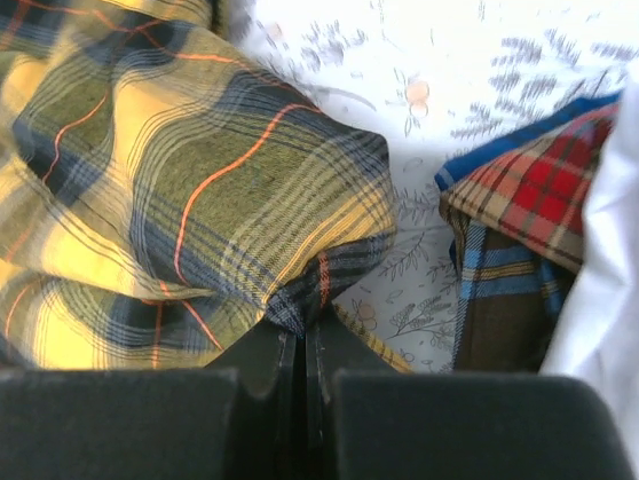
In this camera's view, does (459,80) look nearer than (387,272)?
Yes

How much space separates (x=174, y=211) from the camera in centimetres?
13.0

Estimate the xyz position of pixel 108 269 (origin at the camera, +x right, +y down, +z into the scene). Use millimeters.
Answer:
(-86, 12, 181)

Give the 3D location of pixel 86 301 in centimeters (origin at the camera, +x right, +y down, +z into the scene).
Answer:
(-10.6, 2.8, 20.2)

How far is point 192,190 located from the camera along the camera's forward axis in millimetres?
129

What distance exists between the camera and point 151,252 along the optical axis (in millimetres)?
136

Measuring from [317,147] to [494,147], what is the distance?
11.8cm

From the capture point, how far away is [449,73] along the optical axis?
23.8 cm

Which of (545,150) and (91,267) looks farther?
(91,267)

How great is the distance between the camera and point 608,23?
21.1 cm

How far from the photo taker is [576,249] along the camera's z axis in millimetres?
148

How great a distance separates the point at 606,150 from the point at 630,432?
8.2 centimetres

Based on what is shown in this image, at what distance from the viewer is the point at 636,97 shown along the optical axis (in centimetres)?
10.0

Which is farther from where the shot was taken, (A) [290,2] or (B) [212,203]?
(A) [290,2]

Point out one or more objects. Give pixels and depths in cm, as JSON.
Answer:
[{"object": "red-and-blue checked cloth", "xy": [513, 196], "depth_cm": 16.3}]

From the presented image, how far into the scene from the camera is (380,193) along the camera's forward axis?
0.13m

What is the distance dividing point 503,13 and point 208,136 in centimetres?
17.2

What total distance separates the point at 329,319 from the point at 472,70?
7.18 inches
